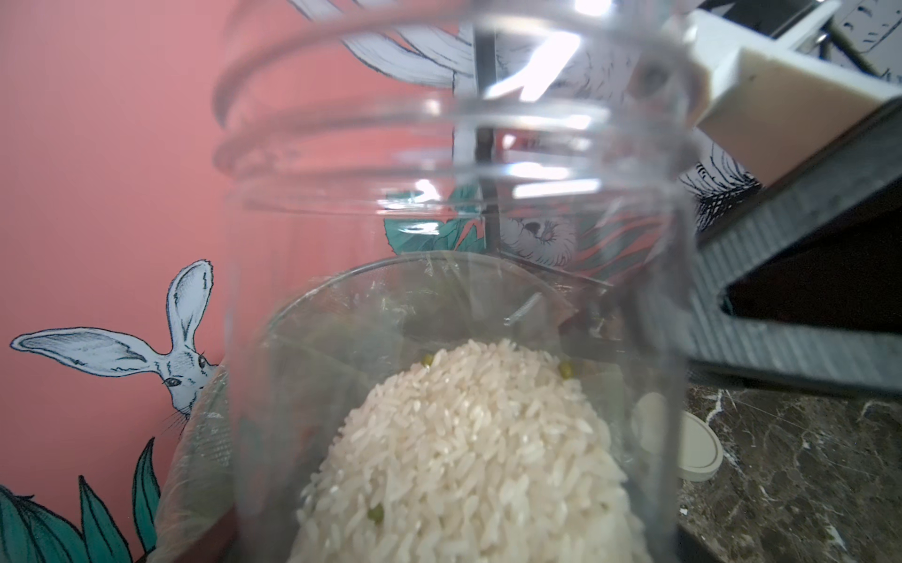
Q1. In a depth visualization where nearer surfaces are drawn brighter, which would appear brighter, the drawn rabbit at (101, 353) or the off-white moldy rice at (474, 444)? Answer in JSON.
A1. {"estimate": "the off-white moldy rice"}

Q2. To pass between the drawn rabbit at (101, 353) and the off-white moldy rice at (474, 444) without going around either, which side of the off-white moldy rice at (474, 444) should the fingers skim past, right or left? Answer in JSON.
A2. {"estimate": "left"}

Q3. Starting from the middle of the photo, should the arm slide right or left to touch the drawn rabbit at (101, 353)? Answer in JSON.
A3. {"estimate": "left"}

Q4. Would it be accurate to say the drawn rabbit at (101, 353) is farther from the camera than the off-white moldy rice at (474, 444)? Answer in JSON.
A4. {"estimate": "yes"}

